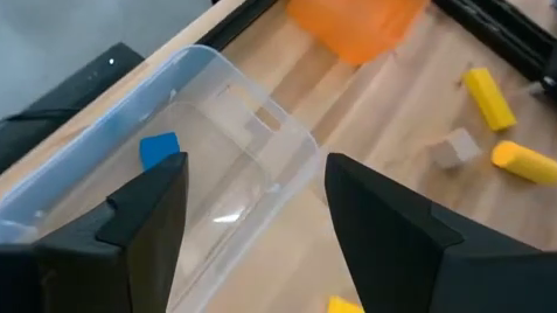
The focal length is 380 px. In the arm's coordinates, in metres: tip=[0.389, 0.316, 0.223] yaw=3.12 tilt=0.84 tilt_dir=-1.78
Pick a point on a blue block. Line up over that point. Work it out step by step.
Blue block: pixel (158, 147)
Spot straight below the gripper: (184, 252)
Gap right in the image ≈ -0.030 m
Gap up in the image ≈ 0.074 m
Image right, in the arm's axes = (cos(yaw), sin(yaw)) = (cos(3.12), sin(3.12)) = (-1.000, 0.022)
Image up, in the arm's axes = (-sin(yaw), cos(yaw)) = (-0.022, -1.000)
Move = gap right × image right + gap up × image up = -0.030 × (-1.000, 0.022) + 0.074 × (-0.022, -1.000) = (0.028, -0.075) m
New position = tip + move = (0.389, 0.316) + (0.028, -0.075) = (0.417, 0.241) m
Distance to move = √(0.028² + (-0.075)²) = 0.080 m
Already lined up (within 0.02 m)? 0.080 ≥ 0.02, so no
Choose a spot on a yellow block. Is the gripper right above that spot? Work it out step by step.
Yellow block: pixel (479, 81)
Spot straight below the gripper: (184, 252)
Gap right in the image ≈ 0.337 m
Gap up in the image ≈ 0.196 m
Image right, in the arm's axes = (cos(yaw), sin(yaw)) = (cos(3.12), sin(3.12)) = (-1.000, 0.022)
Image up, in the arm's axes = (-sin(yaw), cos(yaw)) = (-0.022, -1.000)
Move = gap right × image right + gap up × image up = 0.337 × (-1.000, 0.022) + 0.196 × (-0.022, -1.000) = (-0.341, -0.189) m
New position = tip + move = (0.389, 0.316) + (-0.341, -0.189) = (0.048, 0.127) m
Distance to move = √((-0.341)² + (-0.189)²) = 0.390 m
Lined up (within 0.02 m)? 0.390 ≥ 0.02, so no
